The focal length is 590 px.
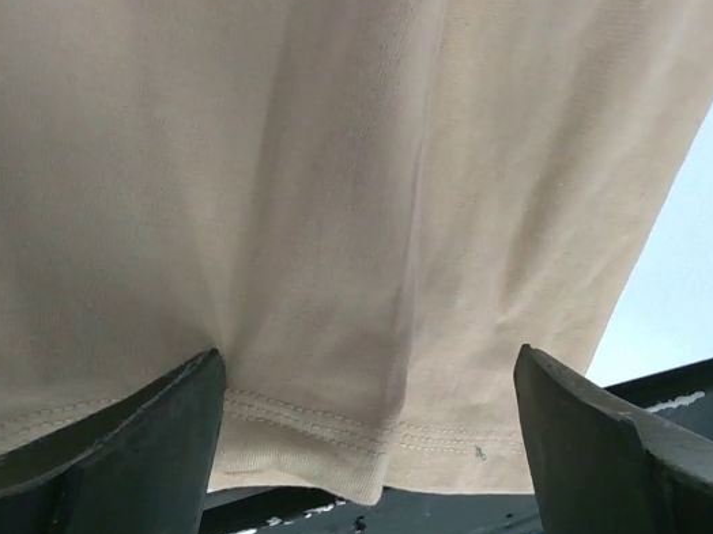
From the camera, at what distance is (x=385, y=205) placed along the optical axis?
0.137 metres

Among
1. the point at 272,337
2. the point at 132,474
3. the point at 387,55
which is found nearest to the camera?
the point at 132,474

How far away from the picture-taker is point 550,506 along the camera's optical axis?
11.6 centimetres

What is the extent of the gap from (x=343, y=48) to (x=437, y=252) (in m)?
0.059

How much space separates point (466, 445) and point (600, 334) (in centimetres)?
6.1

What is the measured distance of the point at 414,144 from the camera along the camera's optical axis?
13.5 cm

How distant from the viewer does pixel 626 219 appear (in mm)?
181

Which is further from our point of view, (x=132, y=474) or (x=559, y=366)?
(x=559, y=366)

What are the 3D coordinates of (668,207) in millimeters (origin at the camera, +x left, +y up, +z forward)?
(-106, 20, 197)

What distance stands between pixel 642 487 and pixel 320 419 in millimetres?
94

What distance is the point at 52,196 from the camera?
0.386 ft

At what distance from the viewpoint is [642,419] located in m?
0.096

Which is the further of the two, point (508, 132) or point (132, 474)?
point (508, 132)

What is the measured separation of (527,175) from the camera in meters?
0.161

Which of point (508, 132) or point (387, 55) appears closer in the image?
point (387, 55)

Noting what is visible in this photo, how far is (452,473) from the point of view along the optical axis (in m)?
0.192

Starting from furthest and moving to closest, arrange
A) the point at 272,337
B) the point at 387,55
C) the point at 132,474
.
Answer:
the point at 272,337 → the point at 387,55 → the point at 132,474

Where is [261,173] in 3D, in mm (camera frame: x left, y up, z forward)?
(21, 21, 133)

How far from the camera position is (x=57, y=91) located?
111 millimetres

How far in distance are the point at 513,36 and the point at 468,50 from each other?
1.3 centimetres

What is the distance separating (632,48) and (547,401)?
97 mm

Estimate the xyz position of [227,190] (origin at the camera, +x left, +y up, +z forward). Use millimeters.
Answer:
(28, 17, 132)

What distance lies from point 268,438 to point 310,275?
0.048 meters
